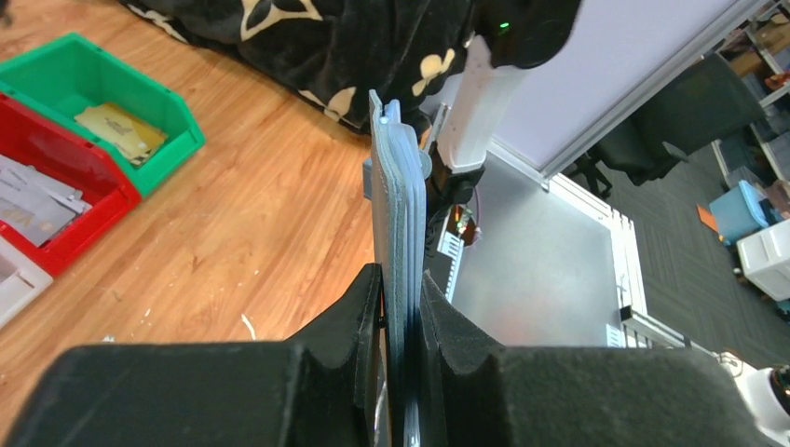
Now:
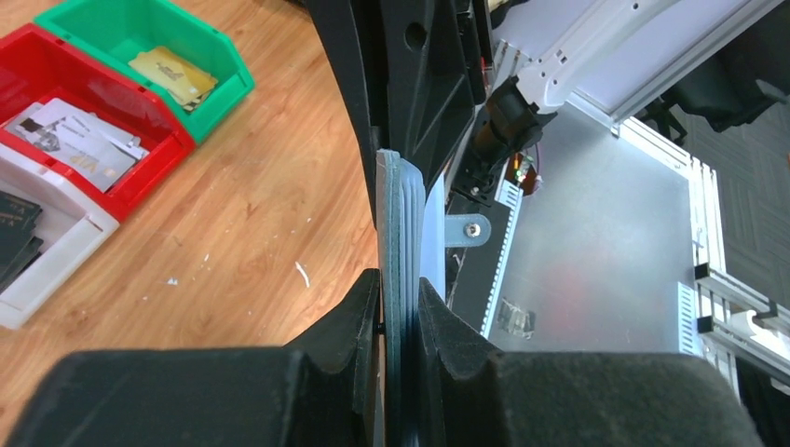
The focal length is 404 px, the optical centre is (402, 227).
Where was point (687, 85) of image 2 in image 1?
[608, 144]
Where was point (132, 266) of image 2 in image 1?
[64, 324]
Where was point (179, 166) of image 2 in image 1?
[123, 219]
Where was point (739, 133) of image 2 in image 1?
[655, 186]
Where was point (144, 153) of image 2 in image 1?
[86, 206]
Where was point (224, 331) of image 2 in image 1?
hidden
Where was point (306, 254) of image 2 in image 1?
[252, 307]
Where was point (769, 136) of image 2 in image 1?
[680, 189]
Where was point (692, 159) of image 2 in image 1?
[613, 211]
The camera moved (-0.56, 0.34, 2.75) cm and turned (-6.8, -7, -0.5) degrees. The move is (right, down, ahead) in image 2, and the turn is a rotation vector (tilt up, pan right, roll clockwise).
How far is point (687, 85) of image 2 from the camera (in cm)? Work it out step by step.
In image 1: (608, 144)
Lens distortion: small
Corrected for the turn = (608, 144) rotated by (6.8, 7, 0.5) degrees = (684, 86)
Parallax in x = 684 - 687 = -3 px, too small to triangulate
Depth by eye: about 192.9 cm
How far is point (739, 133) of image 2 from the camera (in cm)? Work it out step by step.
In image 1: (655, 186)
Lens distortion: small
Corrected for the turn = (655, 186) rotated by (6.8, 7, 0.5) degrees = (737, 133)
Parallax in x = 737 - 739 = -2 px, too small to triangulate
Depth by eye: about 296.4 cm
